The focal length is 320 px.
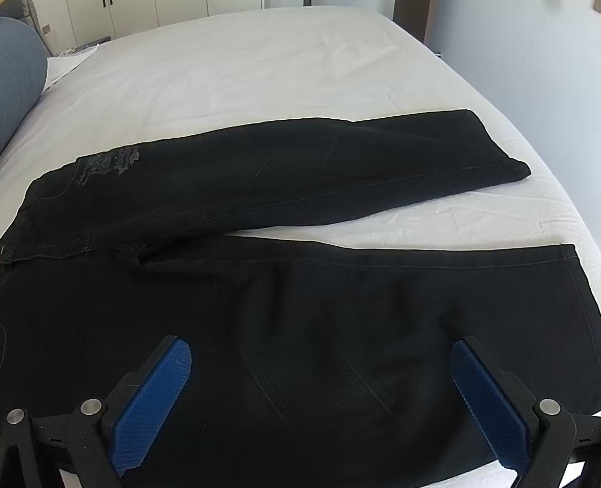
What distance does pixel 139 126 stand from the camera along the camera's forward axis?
1.800 feet

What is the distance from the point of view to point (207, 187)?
43.0 centimetres

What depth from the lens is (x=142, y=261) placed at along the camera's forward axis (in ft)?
1.22

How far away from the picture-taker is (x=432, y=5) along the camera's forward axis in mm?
1687

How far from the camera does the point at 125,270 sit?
36.1cm
